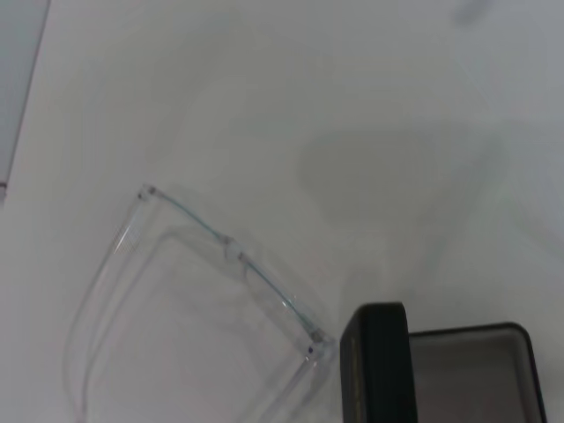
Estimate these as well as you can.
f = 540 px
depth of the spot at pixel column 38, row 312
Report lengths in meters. 0.375m
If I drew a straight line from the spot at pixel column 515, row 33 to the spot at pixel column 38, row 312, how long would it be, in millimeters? 349mm
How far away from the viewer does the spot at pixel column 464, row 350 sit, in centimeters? 24.7cm
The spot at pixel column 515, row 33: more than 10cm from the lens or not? Yes
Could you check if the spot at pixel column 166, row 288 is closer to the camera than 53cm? Yes
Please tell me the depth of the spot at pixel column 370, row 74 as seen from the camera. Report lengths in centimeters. 33.1cm
